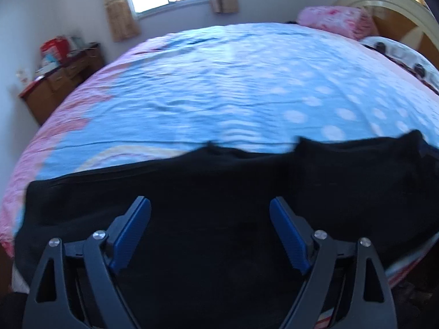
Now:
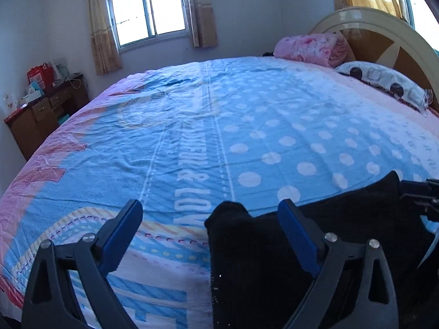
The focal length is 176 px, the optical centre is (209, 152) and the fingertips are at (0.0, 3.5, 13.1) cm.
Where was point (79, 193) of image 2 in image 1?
[107, 134]
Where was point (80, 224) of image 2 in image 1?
[108, 163]
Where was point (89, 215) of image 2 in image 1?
[120, 153]
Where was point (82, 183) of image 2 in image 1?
[111, 126]
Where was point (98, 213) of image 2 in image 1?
[132, 150]
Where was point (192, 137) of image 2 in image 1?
[229, 81]
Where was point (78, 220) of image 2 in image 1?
[106, 160]
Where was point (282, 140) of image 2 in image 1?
[320, 89]
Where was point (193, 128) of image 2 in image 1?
[228, 74]
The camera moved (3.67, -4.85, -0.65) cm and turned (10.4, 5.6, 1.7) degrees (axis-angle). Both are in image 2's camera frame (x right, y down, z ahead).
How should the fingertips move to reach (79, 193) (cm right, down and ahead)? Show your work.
Match in image 1: (107, 134)
Lens distortion: too large to triangulate
Depth by eye ≈ 23.3 cm
Right of the camera ≈ -21.9 cm
Down from the camera ≈ 6.9 cm
From the fingertips = (right, down, depth) − fingertips = (-21.9, 6.9, 23.3) − (0.0, 3.5, 13.1) = (-21.9, 3.4, 10.2) cm
Is that point where the fingertips would close? no
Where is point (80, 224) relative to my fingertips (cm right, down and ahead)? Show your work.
Match in image 1: (108, 163)
Lens distortion: too large to triangulate
Depth by eye ≈ 18.1 cm
Right of the camera ≈ -18.0 cm
Down from the camera ≈ 10.0 cm
From the fingertips = (right, down, depth) − fingertips = (-18.0, 10.0, 18.1) − (0.0, 3.5, 13.1) = (-18.0, 6.5, 5.0) cm
Is that point where the fingertips would close? no
